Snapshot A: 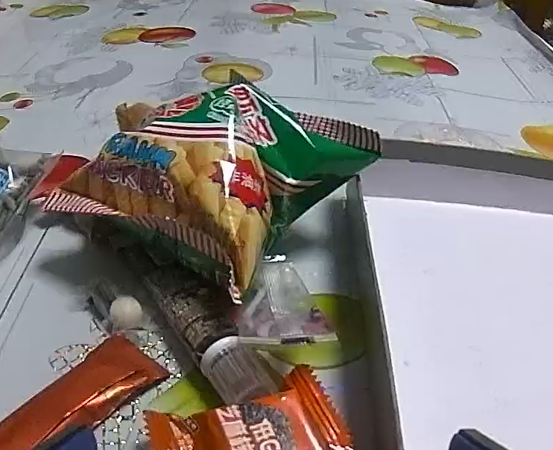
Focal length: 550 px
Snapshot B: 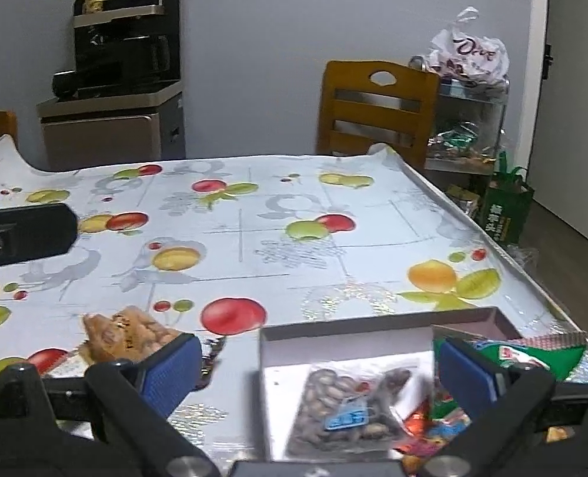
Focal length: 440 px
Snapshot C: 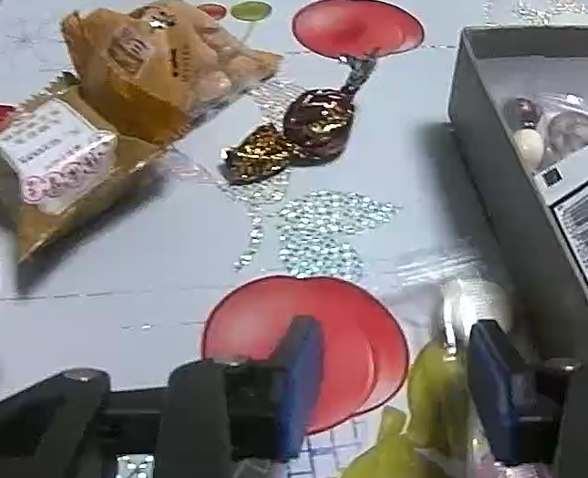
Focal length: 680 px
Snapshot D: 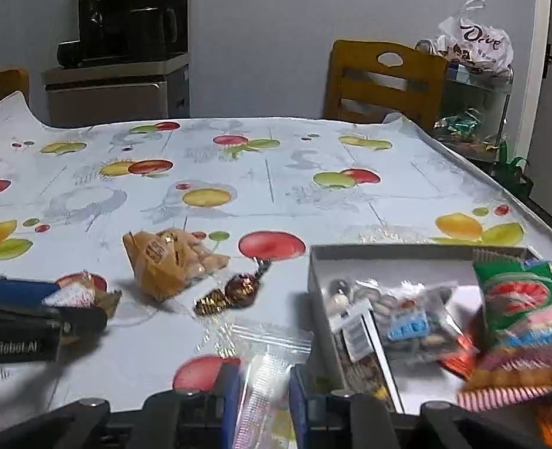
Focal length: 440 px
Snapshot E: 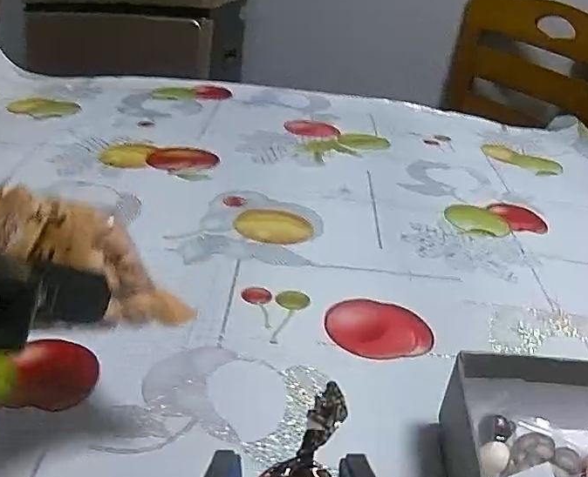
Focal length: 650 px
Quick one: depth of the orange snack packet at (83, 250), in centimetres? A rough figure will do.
21 cm, roughly.
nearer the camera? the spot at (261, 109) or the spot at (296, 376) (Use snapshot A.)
The spot at (296, 376), it seems.
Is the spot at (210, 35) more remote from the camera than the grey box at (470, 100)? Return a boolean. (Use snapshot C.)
true
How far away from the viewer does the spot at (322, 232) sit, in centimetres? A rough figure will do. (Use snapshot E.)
45 cm.
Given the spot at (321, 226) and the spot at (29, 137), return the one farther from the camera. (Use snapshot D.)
The farther one is the spot at (29, 137).
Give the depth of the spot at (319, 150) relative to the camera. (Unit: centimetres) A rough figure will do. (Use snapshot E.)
Somewhere near 60 cm.
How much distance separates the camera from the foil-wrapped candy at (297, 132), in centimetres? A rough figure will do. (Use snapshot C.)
The camera is 23 cm from the foil-wrapped candy at (297, 132).
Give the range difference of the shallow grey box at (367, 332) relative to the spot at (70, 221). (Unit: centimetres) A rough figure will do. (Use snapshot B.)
Depth difference is 17 cm.
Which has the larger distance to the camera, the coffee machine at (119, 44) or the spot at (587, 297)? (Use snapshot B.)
I think the spot at (587, 297).
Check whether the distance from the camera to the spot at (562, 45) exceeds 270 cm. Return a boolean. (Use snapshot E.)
false
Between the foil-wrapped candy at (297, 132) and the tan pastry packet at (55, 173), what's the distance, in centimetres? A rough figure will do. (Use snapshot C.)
Approximately 8 cm.
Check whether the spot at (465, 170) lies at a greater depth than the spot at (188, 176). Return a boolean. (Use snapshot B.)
true
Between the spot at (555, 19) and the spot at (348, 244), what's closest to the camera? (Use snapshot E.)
The spot at (348, 244).
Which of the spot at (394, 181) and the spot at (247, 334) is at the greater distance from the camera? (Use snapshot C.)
The spot at (394, 181), I'd say.
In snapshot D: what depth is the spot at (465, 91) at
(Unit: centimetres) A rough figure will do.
Estimated at 141 cm.
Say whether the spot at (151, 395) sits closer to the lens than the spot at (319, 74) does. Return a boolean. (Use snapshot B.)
true
